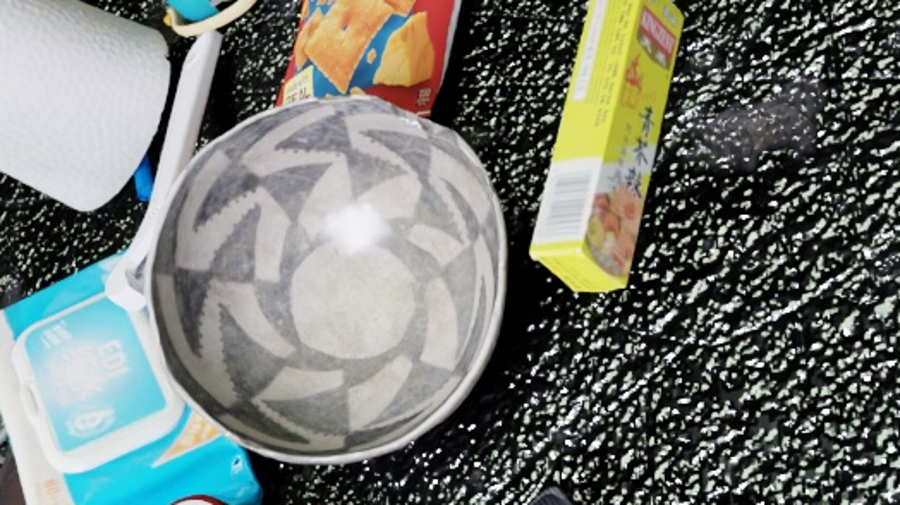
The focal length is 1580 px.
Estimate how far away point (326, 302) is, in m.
0.729
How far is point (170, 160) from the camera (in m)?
0.921
